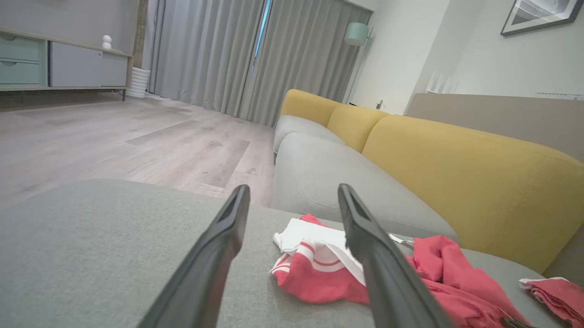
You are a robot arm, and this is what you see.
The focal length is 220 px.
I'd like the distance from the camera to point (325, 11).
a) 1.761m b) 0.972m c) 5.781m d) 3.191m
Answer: d
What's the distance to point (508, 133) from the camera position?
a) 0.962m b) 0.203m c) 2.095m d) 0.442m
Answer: a
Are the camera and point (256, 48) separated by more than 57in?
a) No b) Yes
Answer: b
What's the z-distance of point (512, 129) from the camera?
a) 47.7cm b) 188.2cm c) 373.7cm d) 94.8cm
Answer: d
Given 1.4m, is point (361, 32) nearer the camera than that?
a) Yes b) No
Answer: b
